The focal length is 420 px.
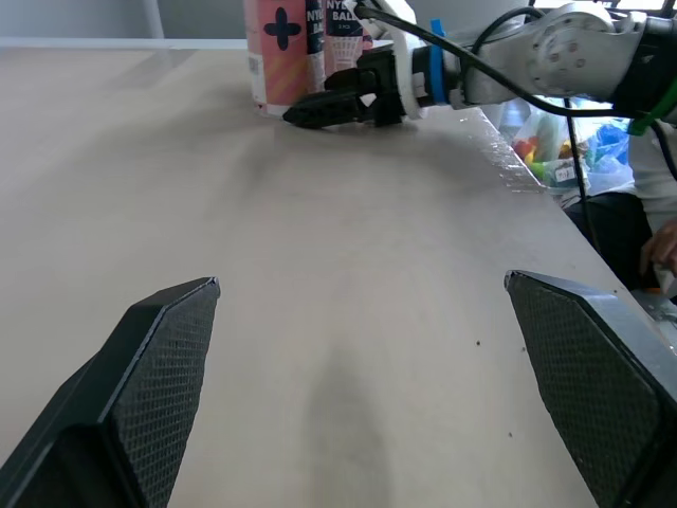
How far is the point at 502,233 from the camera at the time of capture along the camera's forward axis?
25.9cm

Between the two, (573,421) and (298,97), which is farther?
(298,97)

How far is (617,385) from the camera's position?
63 millimetres

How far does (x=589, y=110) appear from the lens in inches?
12.51

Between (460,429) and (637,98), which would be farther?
(637,98)

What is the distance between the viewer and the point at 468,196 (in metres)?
0.298

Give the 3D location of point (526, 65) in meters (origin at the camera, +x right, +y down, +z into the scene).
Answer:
(0.139, -0.141, 0.307)

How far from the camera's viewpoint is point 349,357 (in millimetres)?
180

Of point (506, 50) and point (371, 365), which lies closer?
point (371, 365)

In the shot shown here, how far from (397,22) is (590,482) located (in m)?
0.331

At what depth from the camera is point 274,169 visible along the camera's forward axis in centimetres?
32.6

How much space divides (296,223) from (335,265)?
4.8 cm

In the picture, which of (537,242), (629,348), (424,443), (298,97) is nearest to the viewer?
(629,348)

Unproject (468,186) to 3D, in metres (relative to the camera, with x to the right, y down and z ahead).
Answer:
(0.095, -0.050, 0.309)

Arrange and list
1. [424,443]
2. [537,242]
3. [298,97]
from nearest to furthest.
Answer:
[424,443] < [537,242] < [298,97]

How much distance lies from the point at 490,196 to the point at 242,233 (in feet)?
0.575

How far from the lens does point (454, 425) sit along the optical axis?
15.5cm

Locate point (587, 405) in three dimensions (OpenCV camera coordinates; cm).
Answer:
(4.2, 2.6, 7.0)

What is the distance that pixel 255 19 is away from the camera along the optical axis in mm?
367

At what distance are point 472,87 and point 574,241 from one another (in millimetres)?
160

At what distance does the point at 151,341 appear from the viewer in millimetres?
67

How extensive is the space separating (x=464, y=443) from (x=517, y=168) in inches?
9.99

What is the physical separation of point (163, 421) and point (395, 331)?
0.134 m
